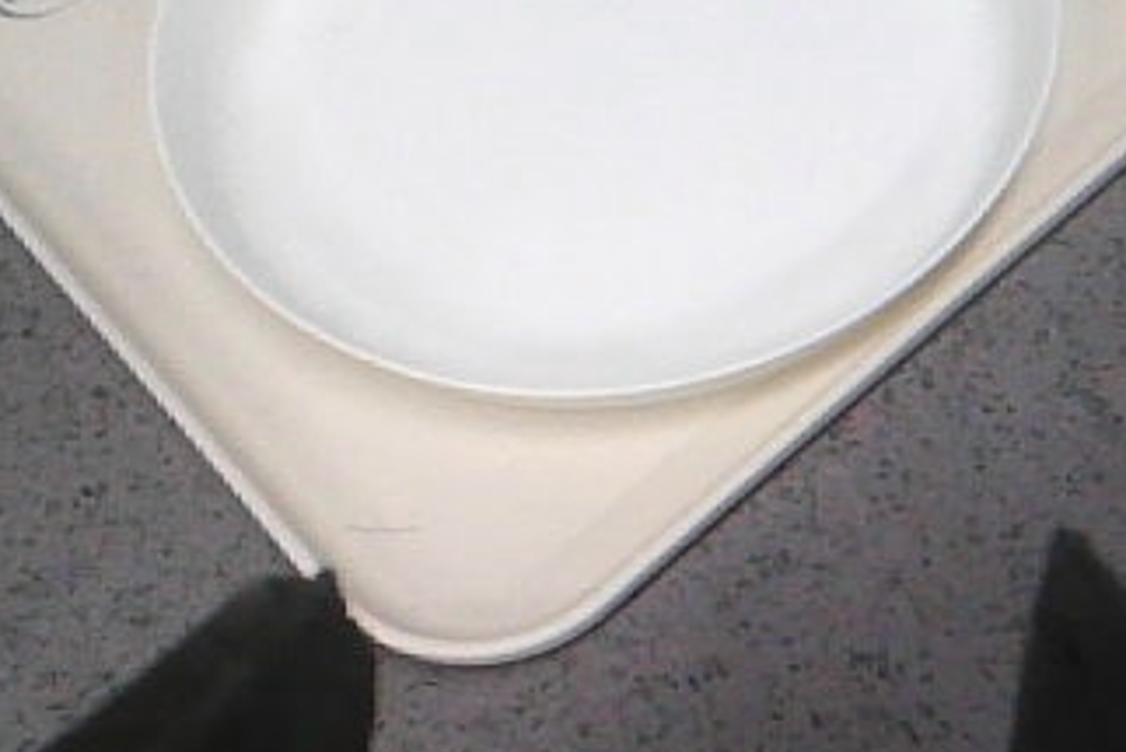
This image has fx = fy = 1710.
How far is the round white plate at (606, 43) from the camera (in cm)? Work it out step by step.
Real size ≈ 18.1 cm
Edge pixels: (155, 48), (1054, 48)
Size in pixels = 1054 - 155 = 899 px
Distance = focal length * real size / size in pixels = 1710 * 18.1 / 899 = 34.4 cm
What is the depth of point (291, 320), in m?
0.314
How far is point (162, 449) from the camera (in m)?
0.325
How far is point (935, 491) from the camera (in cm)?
30.8
